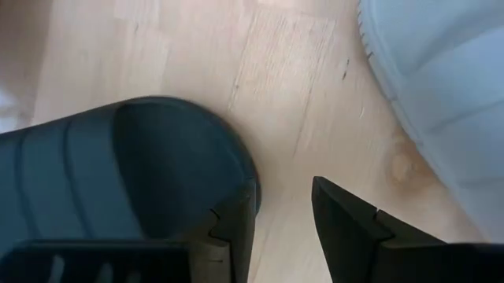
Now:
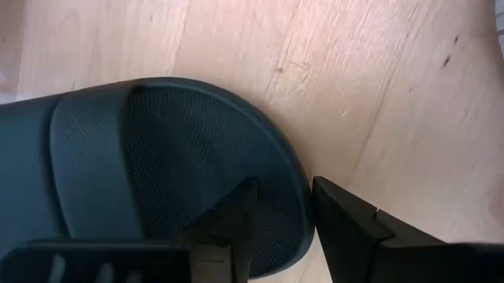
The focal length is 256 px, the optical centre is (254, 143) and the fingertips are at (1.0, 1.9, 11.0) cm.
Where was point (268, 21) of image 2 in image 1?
[227, 53]
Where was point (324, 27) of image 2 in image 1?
[264, 56]
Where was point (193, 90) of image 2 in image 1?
[169, 106]
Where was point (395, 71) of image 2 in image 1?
[314, 82]
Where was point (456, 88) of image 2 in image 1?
[352, 92]
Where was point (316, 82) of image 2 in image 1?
[262, 93]
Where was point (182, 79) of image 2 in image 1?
[161, 98]
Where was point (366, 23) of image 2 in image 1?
[291, 52]
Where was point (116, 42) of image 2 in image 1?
[116, 71]
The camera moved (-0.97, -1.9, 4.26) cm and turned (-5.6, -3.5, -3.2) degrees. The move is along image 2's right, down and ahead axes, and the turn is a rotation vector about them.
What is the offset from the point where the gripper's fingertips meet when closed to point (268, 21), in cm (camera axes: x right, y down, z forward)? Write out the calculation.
In image 1: (227, 53)
Lens distortion: small
With the camera's turn undone = (227, 53) rotated by (5.6, 3.5, 3.2) degrees = (248, 23)
Parallax in x = 248 - 268 = -20 px
Pixels from centre = 248 - 254 = -6 px
Depth = (focal length · move right - pixels from centre · move ahead) / parallax = (256 · (-0.97) - (-6) · 4.26) / (-20) = (-248.32 - (-25.56)) / (-20) = -222.76 / (-20) = 11.1 cm
Right of the camera = (x - centre x) · depth / focal length = (268 - 254) · 11.1 / 256 = 0.6 cm
Down from the camera = (y - centre y) · depth / focal length = (21 - 143) · 11.1 / 256 = -5.3 cm
From the fingertips = (right, down, depth) - fingertips = (0.6, -5.3, 11.1) - (1.0, 1.9, 11.0) = (-0.4, -7.2, 0.1) cm
Between the fingers? no
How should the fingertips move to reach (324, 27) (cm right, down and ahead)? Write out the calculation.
In image 1: (264, 56)
Lens distortion: small
With the camera's turn undone = (264, 56) rotated by (5.6, 3.5, 3.2) degrees = (286, 28)
Parallax in x = 286 - 324 = -38 px
Pixels from centre = 286 - 254 = 32 px
Depth = (focal length · move right - pixels from centre · move ahead) / parallax = (256 · (-0.97) - 32 · 4.26) / (-38) = (-248.32 - 136.32) / (-38) = -384.64 / (-38) = 10.1 cm
Right of the camera = (x - centre x) · depth / focal length = (324 - 254) · 10.1 / 256 = 2.8 cm
Down from the camera = (y - centre y) · depth / focal length = (27 - 143) · 10.1 / 256 = -4.6 cm
From the fingertips = (right, down, depth) - fingertips = (2.8, -4.6, 10.1) - (1.0, 1.9, 11.0) = (1.8, -6.5, -0.9) cm
Between the fingers? no
